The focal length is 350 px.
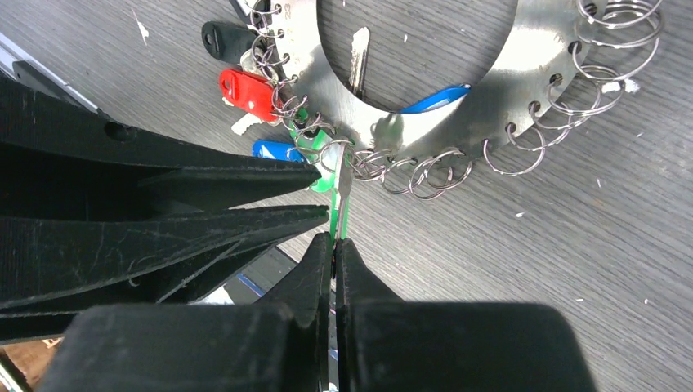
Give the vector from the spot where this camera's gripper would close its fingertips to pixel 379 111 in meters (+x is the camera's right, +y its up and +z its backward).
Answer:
(0.021, 0.061, -0.020)

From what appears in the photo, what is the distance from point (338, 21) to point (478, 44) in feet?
0.22

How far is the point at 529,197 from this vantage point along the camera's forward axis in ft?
0.51

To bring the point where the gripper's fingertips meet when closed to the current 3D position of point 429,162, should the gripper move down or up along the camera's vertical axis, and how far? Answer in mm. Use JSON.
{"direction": "up", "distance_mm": 36}

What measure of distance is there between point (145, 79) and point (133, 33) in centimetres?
3.2

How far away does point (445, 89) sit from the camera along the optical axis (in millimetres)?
152

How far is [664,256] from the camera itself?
5.41 inches

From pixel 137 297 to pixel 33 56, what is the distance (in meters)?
0.37

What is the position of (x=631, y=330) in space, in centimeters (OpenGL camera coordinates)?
(12.9, -5.8, -15.6)

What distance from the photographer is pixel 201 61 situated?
0.749 feet

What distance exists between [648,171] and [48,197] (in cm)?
20.8

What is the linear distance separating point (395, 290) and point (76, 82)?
344 millimetres

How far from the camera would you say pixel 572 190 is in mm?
145

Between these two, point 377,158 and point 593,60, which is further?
point 377,158

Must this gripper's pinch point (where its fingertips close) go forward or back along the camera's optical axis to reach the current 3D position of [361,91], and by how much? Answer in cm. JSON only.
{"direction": "forward", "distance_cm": 2.6}

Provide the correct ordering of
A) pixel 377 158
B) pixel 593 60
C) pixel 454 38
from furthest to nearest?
1. pixel 377 158
2. pixel 454 38
3. pixel 593 60

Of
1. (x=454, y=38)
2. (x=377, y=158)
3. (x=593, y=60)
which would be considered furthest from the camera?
(x=377, y=158)

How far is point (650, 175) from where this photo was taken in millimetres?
129

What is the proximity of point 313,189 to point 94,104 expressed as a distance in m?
0.25

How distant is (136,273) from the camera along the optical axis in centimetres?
10.7

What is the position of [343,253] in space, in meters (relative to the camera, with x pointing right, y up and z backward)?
(0.000, -0.018, -0.119)

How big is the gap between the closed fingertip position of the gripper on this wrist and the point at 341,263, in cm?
4.2

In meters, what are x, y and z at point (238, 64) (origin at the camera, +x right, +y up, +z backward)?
(-0.062, 0.081, -0.211)

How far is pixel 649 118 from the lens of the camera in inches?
4.80

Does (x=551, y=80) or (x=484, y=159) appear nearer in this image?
(x=551, y=80)

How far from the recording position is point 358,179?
19.8 cm

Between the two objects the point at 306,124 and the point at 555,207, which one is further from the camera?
the point at 306,124
